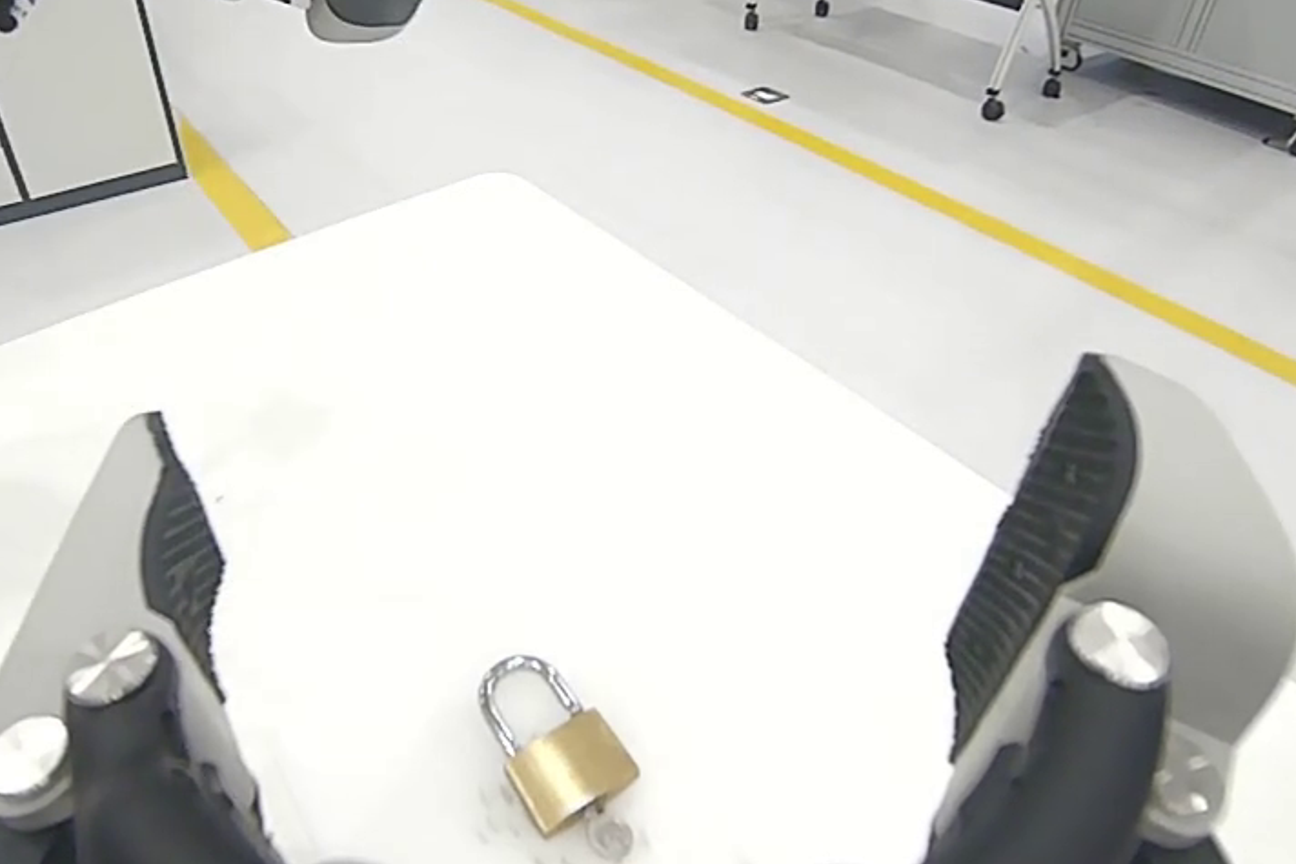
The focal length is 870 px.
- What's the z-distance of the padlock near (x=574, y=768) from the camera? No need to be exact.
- 34 centimetres
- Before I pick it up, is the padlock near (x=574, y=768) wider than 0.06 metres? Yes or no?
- no
